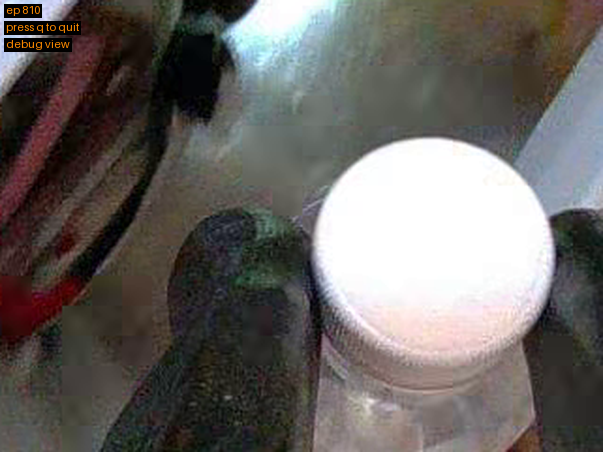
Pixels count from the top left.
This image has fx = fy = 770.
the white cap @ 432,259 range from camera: 87 mm
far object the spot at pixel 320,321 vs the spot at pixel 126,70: the spot at pixel 126,70
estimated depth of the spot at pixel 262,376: 67 mm
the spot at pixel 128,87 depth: 418 mm
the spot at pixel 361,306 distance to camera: 86 mm
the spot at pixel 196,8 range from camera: 439 mm
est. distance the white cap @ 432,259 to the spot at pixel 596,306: 20 mm
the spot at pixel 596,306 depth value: 75 mm
